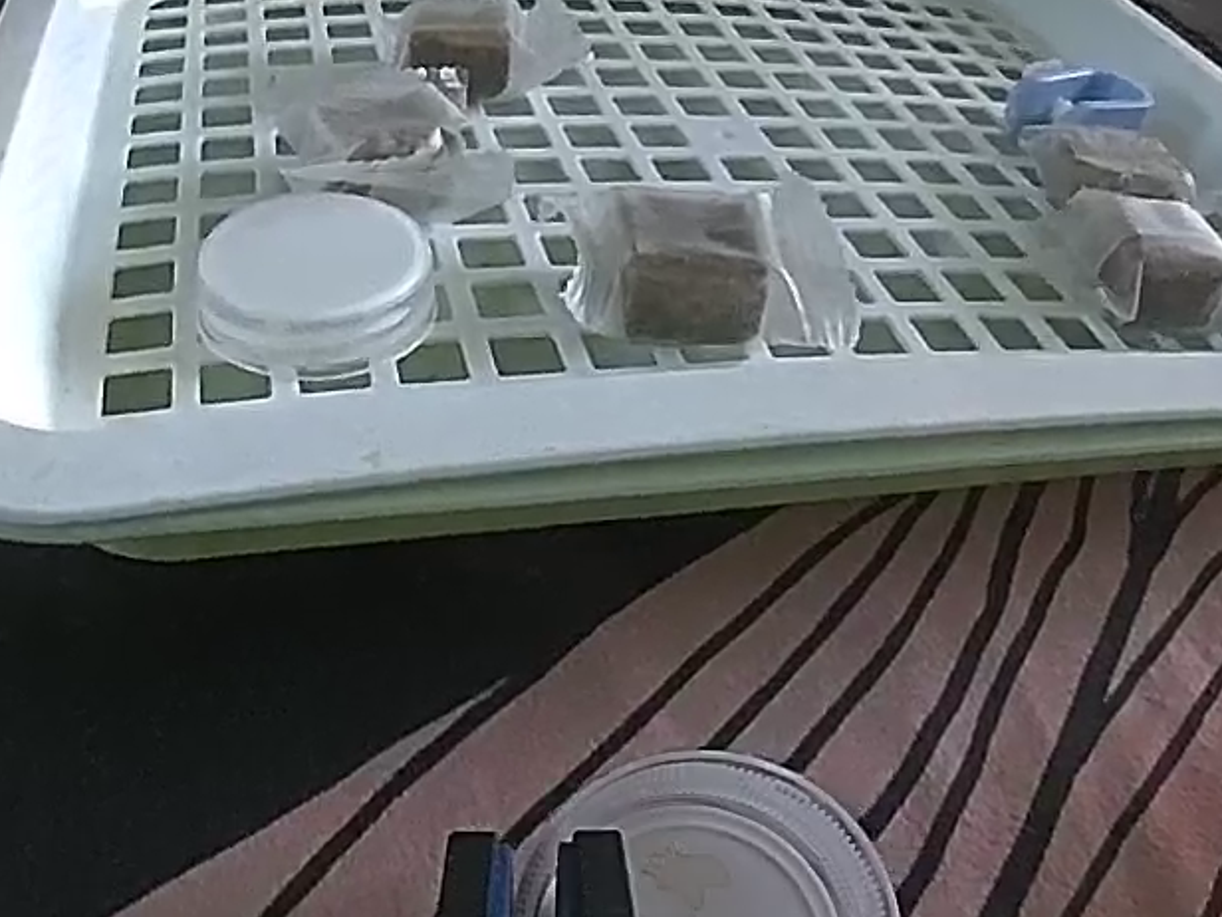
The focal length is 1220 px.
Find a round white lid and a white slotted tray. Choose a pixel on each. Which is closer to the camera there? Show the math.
Round white lid: at (310, 274), depth ≈ 18.8 cm
White slotted tray: at (772, 32), depth ≈ 30.9 cm
Depths: 18.8 < 30.9
Answer: round white lid
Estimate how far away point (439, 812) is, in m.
0.15
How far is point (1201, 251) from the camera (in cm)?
21.1
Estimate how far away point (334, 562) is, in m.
0.18
